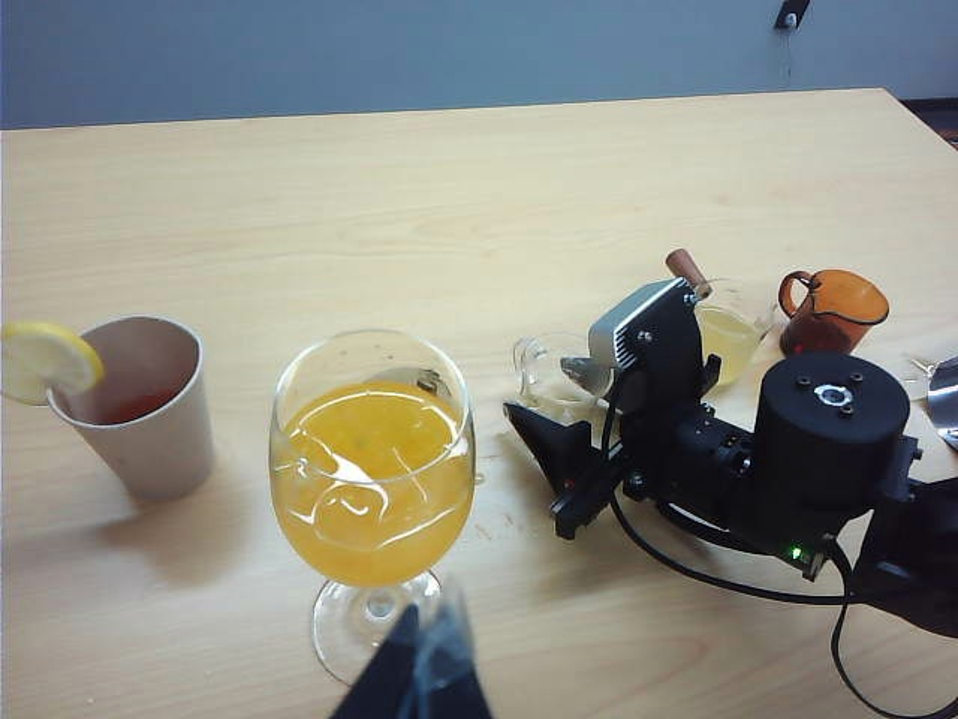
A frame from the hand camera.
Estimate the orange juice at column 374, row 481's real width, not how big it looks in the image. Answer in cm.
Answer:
7.1 cm or so.
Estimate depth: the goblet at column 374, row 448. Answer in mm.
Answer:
The camera is 251 mm from the goblet at column 374, row 448.
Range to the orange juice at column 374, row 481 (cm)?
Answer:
I'd estimate 22.9 cm.
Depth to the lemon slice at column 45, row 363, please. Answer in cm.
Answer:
Approximately 33.8 cm.
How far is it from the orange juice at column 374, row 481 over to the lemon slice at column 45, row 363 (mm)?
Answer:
I'd say 215 mm.
